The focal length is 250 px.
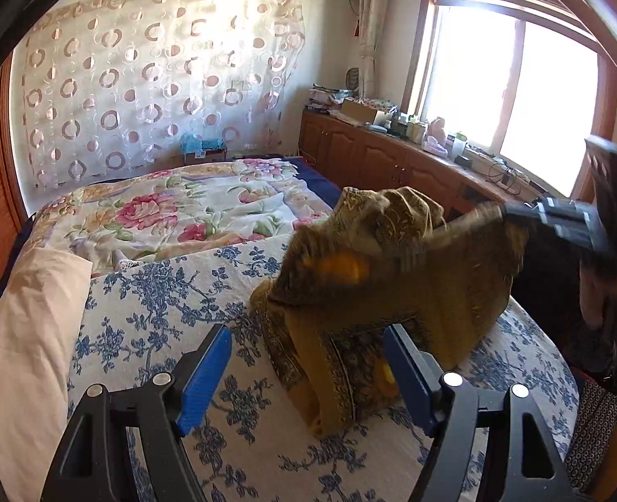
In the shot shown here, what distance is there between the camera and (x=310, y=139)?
204.6 cm

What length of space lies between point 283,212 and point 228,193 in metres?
0.253

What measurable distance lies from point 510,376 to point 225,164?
131.2 centimetres

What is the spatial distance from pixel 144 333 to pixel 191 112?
183.8 cm

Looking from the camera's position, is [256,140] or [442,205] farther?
[256,140]

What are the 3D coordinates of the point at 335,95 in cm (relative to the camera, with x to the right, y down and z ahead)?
(20.9, -122.3, 172.8)

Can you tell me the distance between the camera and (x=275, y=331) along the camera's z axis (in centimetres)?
19.0

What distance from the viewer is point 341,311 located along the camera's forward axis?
16.8 centimetres

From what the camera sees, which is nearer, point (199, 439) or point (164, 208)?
point (199, 439)

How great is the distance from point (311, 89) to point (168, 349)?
2238 millimetres

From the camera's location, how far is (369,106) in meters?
1.556

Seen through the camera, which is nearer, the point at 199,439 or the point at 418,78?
the point at 199,439

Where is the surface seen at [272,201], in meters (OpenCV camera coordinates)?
(-0.135, -0.185, 0.932)

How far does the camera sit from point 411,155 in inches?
52.36

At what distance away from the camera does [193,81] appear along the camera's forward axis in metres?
1.361

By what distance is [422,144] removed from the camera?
1.406 meters

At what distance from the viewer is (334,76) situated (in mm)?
1927

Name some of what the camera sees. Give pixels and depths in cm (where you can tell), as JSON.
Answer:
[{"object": "wooden cabinet", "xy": [396, 156], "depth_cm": 142.0}, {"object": "blue-and-white floral bedspread", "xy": [157, 317], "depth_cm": 20.0}, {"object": "small mustard-brown patterned garment", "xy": [355, 301], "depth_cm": 16.9}, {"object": "white pillow", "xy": [29, 338]}, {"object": "pink floral quilt", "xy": [169, 206], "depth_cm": 81.2}]
